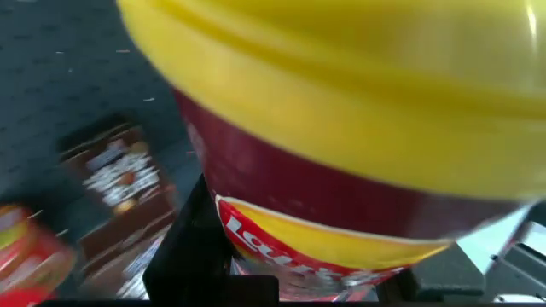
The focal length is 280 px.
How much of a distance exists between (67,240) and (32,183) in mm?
115

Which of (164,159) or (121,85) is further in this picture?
(164,159)

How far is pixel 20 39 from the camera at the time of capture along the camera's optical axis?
263mm

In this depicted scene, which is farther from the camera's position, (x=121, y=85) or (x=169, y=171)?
(x=169, y=171)

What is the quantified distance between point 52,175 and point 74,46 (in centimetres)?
16.2

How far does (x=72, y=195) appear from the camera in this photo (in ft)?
1.248

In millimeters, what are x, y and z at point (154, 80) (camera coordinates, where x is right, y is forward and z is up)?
(-153, 372, 100)

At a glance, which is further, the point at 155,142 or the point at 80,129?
the point at 155,142

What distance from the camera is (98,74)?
0.323 meters

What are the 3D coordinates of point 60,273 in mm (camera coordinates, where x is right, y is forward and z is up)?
(-251, 337, -139)

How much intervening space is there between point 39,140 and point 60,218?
0.127 m

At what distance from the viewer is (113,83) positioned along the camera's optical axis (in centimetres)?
34.0

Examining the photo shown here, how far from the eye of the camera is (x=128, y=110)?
370 mm

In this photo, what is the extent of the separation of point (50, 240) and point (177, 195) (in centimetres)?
16.3

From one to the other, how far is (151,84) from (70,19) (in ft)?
0.359

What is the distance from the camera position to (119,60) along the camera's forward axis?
1.082ft

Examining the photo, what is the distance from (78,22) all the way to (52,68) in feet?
0.179

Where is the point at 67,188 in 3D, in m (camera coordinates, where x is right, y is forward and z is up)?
(-0.267, 0.371, -0.043)

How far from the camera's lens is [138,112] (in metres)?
0.382

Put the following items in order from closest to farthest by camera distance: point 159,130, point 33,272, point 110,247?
point 110,247
point 33,272
point 159,130

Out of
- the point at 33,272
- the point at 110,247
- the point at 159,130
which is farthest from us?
the point at 159,130

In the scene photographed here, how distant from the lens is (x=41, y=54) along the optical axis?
27.8cm

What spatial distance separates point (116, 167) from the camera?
0.352 metres
